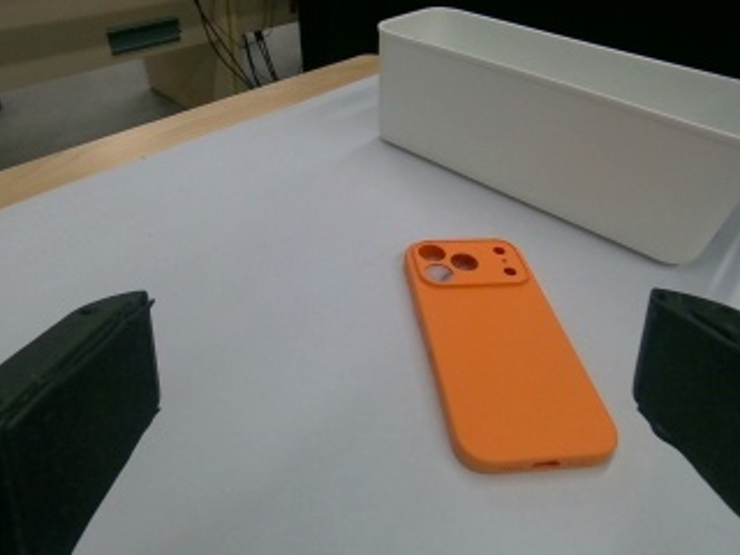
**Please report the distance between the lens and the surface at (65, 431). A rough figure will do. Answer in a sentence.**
In this image, the depth of the surface at (65, 431) is roughly 60 mm.

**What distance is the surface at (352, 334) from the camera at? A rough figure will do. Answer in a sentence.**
From where the picture was taken, the surface at (352, 334) is about 272 mm away.

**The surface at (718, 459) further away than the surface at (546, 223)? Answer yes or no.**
no

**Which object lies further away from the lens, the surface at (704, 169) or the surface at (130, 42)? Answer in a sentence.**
Between the surface at (704, 169) and the surface at (130, 42), the object deeper in the scene is the surface at (130, 42).

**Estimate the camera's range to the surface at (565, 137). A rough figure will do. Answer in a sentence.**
The estimated depth of the surface at (565, 137) from the camera is 330 mm.

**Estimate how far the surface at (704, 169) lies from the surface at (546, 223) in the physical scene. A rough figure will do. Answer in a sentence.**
The vector from the surface at (546, 223) to the surface at (704, 169) has a length of 100 mm.

